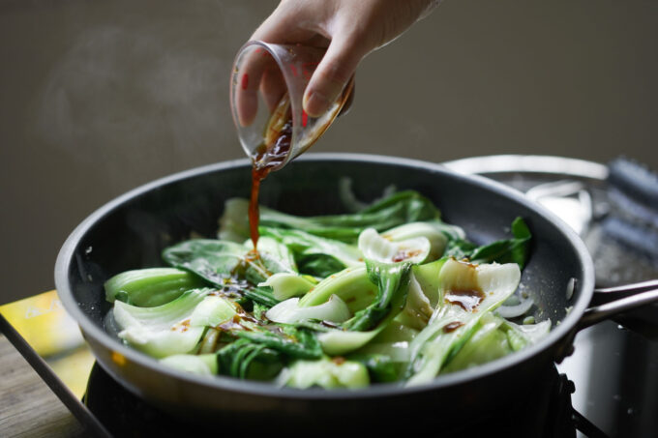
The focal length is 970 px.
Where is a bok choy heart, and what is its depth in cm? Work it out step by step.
Pixel: (459, 312)
Opposite edges: (407, 382), (496, 264)
Size in pixels = √((496 - 407)² + (382 - 264)²) = 148 px
Actual size ≈ 8.4 cm
Depth = focal length · actual size / size in pixels = 970 · 8.4 / 148 = 55.1 cm
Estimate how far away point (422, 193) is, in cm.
70.3
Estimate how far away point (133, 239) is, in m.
0.632
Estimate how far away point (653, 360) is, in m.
0.557
